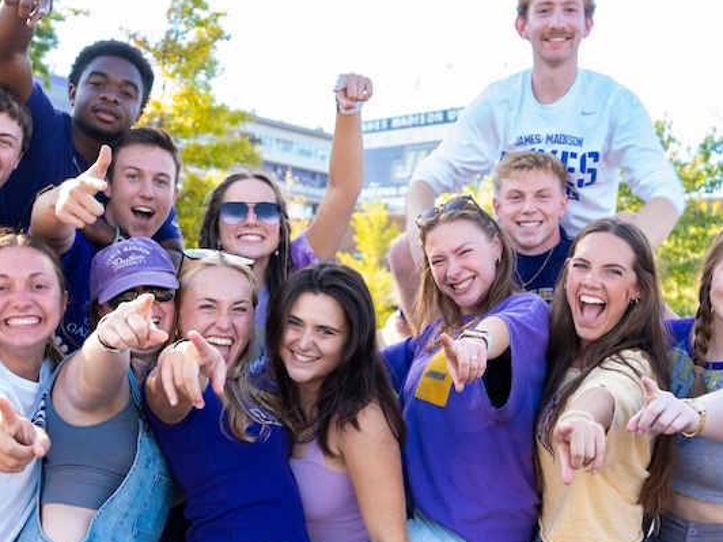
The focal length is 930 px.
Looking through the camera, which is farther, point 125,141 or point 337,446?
point 125,141

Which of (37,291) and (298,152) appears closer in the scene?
(37,291)

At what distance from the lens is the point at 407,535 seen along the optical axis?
306cm

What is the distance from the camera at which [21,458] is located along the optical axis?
2541mm

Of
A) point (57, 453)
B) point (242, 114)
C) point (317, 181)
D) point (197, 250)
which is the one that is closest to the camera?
point (57, 453)

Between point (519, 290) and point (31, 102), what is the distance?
92.9 inches

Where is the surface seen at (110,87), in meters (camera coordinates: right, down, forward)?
(-1.20, -0.88, 4.47)

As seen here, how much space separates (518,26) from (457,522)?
257 cm

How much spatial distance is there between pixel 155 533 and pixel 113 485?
9.3 inches

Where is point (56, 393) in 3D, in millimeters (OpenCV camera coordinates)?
(-998, 400, 3053)

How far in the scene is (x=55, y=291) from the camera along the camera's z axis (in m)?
3.24

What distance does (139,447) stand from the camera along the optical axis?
10.0ft

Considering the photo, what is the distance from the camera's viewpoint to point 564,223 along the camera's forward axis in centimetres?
448

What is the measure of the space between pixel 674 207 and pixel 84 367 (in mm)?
2702

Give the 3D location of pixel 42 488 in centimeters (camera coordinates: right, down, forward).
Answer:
(-104, 71, 306)

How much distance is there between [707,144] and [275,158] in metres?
61.7

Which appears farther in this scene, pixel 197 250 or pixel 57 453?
pixel 197 250

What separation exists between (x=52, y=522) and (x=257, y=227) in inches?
58.0

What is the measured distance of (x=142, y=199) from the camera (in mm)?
4002

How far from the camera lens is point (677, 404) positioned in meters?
2.78

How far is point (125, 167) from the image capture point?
4.02m

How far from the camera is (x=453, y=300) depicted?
143 inches

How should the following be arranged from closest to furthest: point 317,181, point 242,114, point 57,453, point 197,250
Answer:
point 57,453 < point 197,250 < point 242,114 < point 317,181
